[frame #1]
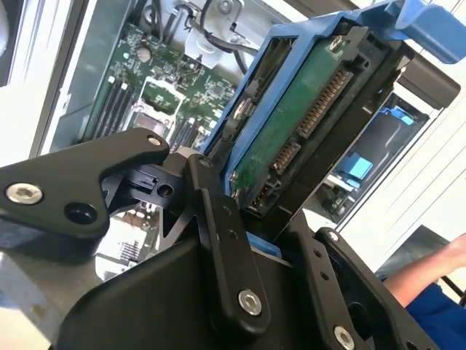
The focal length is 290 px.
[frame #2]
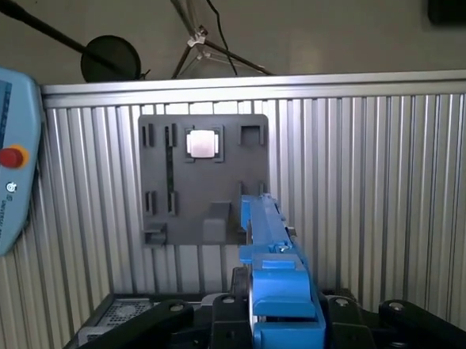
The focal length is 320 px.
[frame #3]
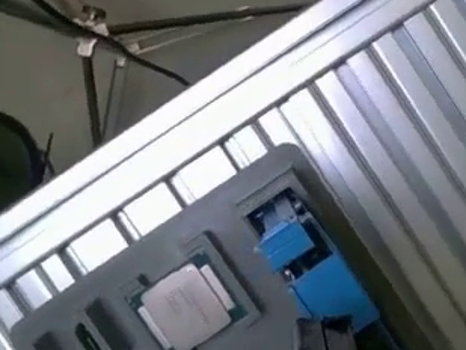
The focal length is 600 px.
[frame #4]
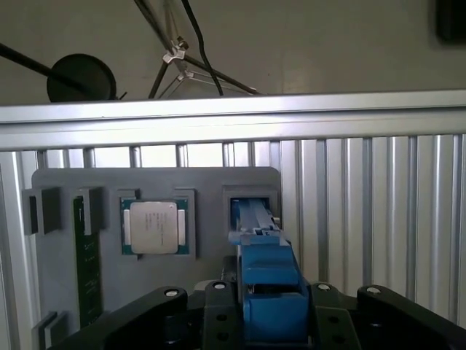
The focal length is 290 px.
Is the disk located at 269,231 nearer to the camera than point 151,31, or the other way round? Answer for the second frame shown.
disk located at 269,231
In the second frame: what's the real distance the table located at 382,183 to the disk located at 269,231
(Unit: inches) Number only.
16.7
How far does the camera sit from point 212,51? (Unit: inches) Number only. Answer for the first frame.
14.9
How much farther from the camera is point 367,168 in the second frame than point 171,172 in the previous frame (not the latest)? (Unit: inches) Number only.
6.2
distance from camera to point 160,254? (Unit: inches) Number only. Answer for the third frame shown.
14.0
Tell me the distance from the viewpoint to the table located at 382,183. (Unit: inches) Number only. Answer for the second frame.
20.5
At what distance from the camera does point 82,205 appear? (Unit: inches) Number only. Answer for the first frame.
2.8
